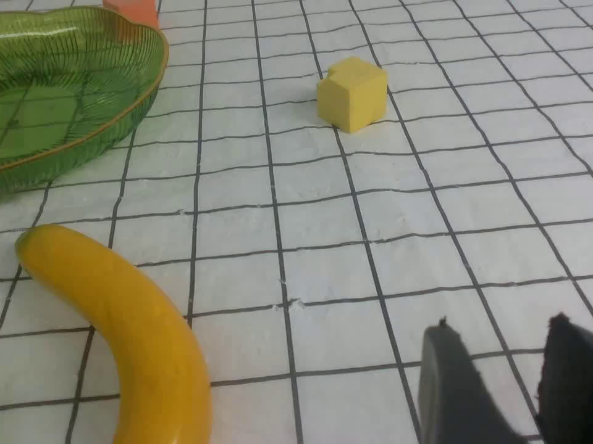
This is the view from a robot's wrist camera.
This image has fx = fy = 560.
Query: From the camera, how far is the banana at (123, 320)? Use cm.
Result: approximately 22.9 cm
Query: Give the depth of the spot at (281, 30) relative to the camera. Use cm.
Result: approximately 51.6 cm
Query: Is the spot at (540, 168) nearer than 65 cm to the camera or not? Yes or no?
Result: yes
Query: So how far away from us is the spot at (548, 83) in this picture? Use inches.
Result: approximately 16.2 in
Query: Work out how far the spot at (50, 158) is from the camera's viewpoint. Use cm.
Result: approximately 33.8 cm
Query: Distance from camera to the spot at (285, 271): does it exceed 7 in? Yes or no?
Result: yes
